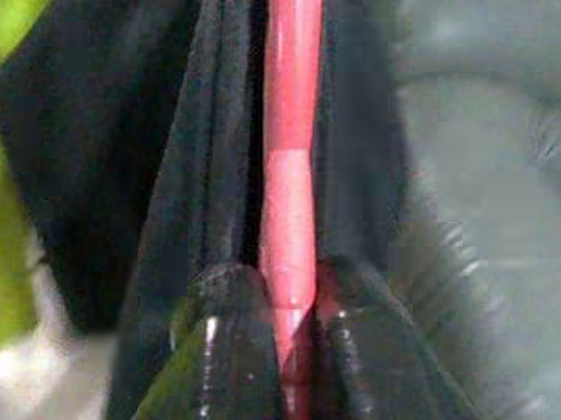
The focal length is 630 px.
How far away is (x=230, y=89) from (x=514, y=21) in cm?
88.5

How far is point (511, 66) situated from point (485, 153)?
17.3 cm

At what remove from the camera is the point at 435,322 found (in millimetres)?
692

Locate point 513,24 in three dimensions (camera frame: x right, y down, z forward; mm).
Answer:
(316, -253, 894)

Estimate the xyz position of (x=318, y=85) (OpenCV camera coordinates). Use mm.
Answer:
(5, -18, 93)

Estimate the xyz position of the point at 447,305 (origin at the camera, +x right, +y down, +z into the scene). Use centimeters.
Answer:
(17.8, 10.3, 68.3)

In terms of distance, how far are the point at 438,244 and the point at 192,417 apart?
70.7 centimetres

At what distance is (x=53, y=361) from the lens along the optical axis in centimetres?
94.6

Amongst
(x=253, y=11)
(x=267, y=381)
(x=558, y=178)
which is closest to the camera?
(x=267, y=381)

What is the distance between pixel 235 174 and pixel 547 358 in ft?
1.853

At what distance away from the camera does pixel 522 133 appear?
0.864m

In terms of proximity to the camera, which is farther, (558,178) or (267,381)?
(558,178)

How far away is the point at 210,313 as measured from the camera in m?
0.073

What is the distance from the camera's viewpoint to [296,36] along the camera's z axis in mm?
92

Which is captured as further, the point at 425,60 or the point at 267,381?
the point at 425,60

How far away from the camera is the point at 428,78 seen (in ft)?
2.975

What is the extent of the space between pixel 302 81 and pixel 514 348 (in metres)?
0.574

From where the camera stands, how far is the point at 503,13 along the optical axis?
0.892 meters

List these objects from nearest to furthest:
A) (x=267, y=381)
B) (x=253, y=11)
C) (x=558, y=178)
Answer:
(x=267, y=381) → (x=253, y=11) → (x=558, y=178)

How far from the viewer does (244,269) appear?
0.274ft

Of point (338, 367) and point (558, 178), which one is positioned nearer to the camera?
point (338, 367)

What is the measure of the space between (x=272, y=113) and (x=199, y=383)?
0.140ft

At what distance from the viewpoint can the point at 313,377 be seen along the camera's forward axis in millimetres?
77
